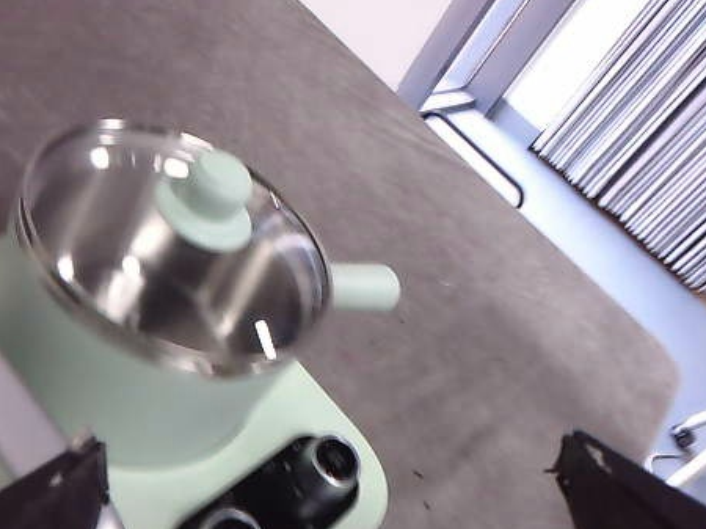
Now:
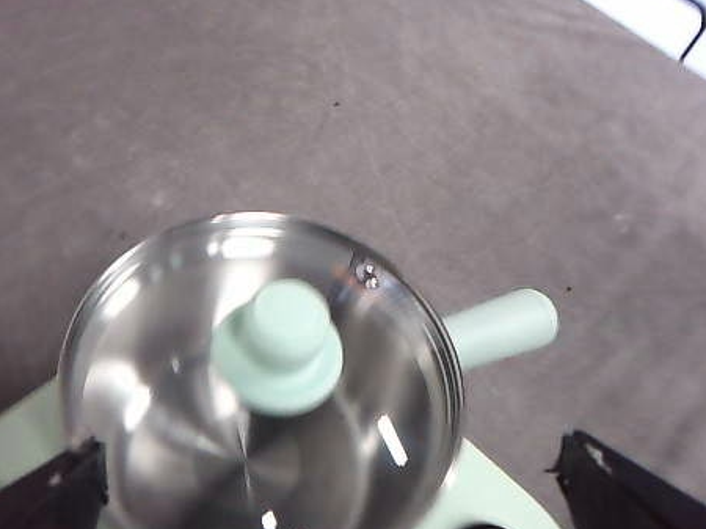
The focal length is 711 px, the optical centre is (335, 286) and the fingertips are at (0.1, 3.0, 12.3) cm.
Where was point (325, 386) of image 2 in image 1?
[236, 240]
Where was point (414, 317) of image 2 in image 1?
[301, 239]
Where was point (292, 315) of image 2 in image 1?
[228, 174]
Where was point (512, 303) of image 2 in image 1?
[367, 271]
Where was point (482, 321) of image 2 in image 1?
[344, 275]
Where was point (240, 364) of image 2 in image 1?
[178, 207]
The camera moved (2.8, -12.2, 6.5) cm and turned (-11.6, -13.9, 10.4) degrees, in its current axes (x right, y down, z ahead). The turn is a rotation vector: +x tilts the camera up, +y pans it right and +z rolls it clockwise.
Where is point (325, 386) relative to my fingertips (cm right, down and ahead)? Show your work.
Match in image 1: (236, 240)
Lens distortion: small
Without the rotation = (236, 240) rotated by (11.6, 13.9, -10.4) degrees = (388, 96)
Shift in y = 96 - 386 = -290 px
Pixels from centre = 96 - 286 = -190 px
Depth = (focal length · move down - pixels from centre · move ahead) / shift = (711 · (-12.2) - (-190) · 6.5) / (-290) = (-8674.2 - (-1235)) / (-290) = -7439.2 / (-290) = 25.7 cm
Right of the camera = (x - centre x) · depth / focal length = (325 - 335) · 25.7 / 711 = -0.4 cm
Down from the camera = (y - centre y) · depth / focal length = (386 - 286) · 25.7 / 711 = 3.6 cm
Offset = (right, down, depth) - fingertips = (-0.4, 3.6, 25.7) - (0.1, 3.0, 12.3) = (-0.5, 0.6, 13.4) cm
Between the fingers? no
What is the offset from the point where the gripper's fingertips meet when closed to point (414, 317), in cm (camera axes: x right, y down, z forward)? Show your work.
Match in image 1: (301, 239)
Lens distortion: small
Without the rotation = (301, 239) rotated by (11.6, 13.9, -10.4) degrees = (455, 80)
Shift in y = 80 - 317 = -237 px
Pixels from centre = 80 - 286 = -206 px
Depth = (focal length · move down - pixels from centre · move ahead) / shift = (711 · (-12.2) - (-206) · 6.5) / (-237) = (-8674.2 - (-1339)) / (-237) = -7335.2 / (-237) = 31.0 cm
Right of the camera = (x - centre x) · depth / focal length = (414 - 335) · 31.0 / 711 = 3.4 cm
Down from the camera = (y - centre y) · depth / focal length = (317 - 286) · 31.0 / 711 = 1.4 cm
Offset = (right, down, depth) - fingertips = (3.4, 1.4, 31.0) - (0.1, 3.0, 12.3) = (3.3, -1.6, 18.7) cm
Between the fingers? no
